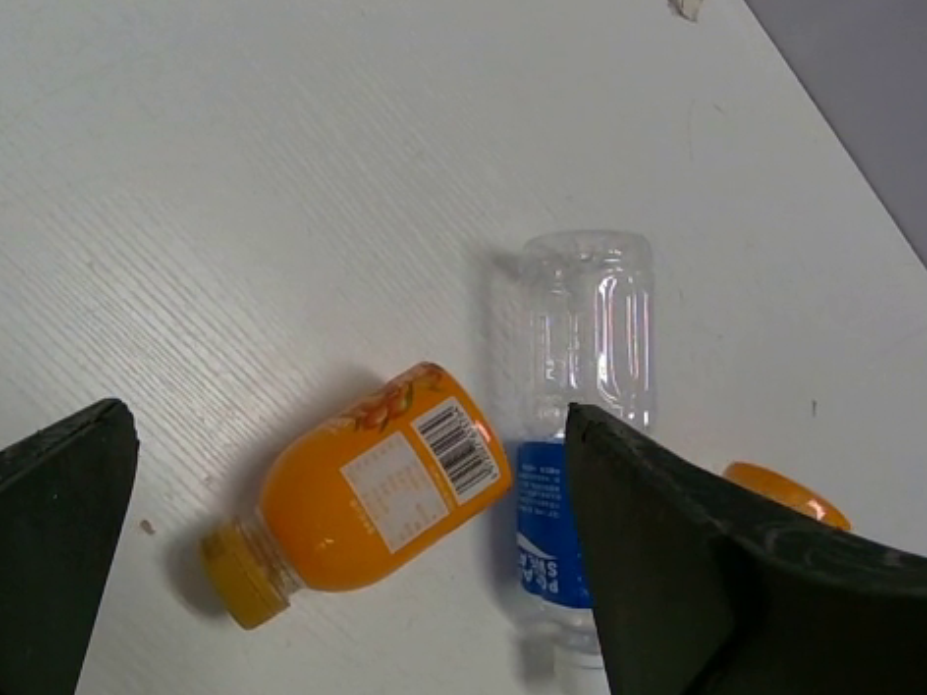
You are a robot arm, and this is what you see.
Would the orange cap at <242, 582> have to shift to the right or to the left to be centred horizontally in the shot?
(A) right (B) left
(A) right
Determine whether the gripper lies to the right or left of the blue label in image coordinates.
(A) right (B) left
(B) left
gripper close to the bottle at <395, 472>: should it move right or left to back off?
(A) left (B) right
(A) left
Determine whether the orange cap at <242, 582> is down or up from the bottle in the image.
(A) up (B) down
(B) down
